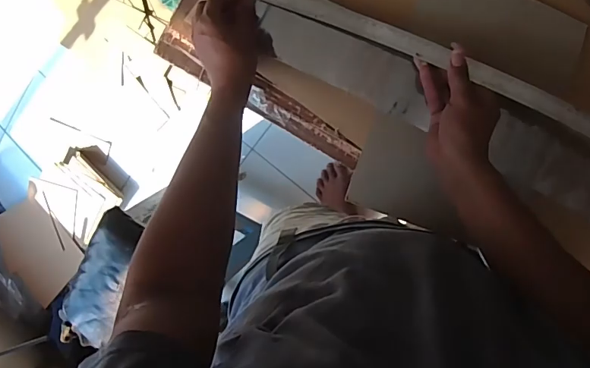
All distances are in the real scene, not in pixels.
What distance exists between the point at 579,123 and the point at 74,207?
1621mm

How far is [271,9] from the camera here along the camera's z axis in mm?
588

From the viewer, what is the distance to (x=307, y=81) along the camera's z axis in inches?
23.59

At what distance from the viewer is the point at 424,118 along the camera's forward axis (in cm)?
55.3

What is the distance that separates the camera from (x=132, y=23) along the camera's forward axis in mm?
1550

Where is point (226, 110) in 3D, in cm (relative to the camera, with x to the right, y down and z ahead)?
(-7.6, -8.0, 50.9)

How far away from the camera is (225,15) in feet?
1.798

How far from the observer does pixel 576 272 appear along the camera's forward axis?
398 mm

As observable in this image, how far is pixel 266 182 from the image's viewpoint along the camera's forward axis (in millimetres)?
1535

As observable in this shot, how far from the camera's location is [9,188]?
1717 mm

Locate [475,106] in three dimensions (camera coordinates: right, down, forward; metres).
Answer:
(0.199, -0.086, 0.486)

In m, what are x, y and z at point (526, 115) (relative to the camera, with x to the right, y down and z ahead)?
(0.304, -0.092, 0.560)

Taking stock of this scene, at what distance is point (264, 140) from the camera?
1545 millimetres

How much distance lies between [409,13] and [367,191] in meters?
0.232

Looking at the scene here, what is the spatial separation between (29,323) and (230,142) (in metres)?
1.756
